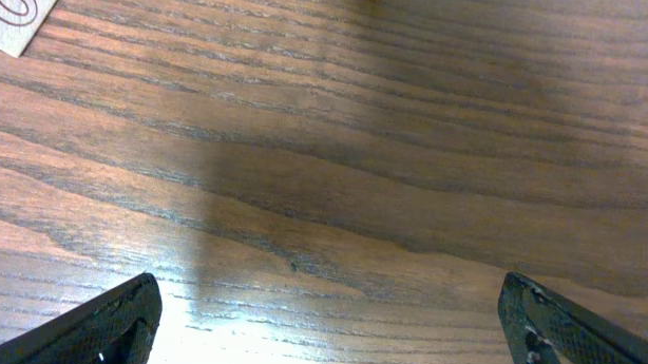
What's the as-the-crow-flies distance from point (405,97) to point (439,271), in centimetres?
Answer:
7.3
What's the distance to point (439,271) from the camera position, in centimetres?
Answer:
13.9
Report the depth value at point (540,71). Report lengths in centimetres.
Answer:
15.0
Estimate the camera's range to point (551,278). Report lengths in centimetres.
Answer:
14.4
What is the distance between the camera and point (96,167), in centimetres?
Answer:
12.6
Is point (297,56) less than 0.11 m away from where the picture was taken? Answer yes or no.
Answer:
no
